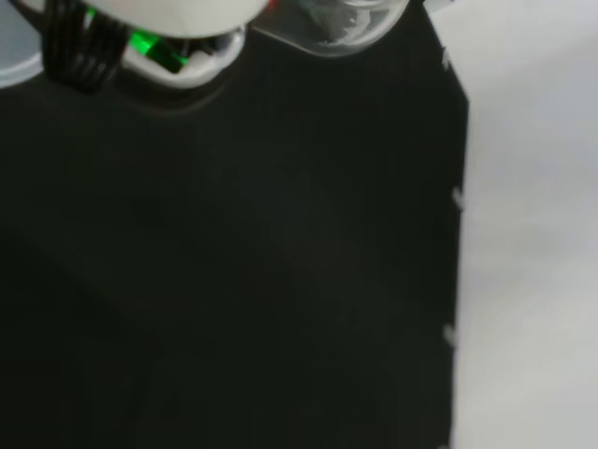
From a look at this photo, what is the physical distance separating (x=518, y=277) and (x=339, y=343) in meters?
0.32

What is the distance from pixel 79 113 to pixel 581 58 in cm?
81.9

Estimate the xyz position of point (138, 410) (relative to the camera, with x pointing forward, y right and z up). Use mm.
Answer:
(359, -102, -116)

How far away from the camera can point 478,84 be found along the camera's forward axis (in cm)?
102.7

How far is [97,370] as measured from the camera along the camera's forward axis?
341 millimetres

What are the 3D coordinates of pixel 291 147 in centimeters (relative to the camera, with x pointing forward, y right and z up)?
(55.8, -0.9, 7.7)

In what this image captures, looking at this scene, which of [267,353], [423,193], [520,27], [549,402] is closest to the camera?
[267,353]

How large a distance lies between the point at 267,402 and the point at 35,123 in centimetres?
26.8

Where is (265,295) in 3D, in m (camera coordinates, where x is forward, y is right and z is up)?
(0.483, -0.030, -0.059)

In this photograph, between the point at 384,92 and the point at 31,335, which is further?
the point at 384,92

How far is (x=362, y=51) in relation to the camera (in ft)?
2.40

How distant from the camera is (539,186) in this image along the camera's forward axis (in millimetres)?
815

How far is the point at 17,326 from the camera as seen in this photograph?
0.31 m

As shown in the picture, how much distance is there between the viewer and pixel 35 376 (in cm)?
31.0

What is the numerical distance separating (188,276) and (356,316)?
0.780 feet

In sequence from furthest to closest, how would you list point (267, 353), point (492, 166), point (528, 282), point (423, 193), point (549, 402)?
point (492, 166) → point (423, 193) → point (528, 282) → point (549, 402) → point (267, 353)

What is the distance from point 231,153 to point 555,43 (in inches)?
28.73

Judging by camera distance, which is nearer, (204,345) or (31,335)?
(31,335)

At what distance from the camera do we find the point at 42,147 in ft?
1.11

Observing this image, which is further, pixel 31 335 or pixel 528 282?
pixel 528 282

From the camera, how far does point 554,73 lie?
0.93m

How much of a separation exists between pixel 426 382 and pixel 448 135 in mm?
433

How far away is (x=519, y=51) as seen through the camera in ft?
3.31
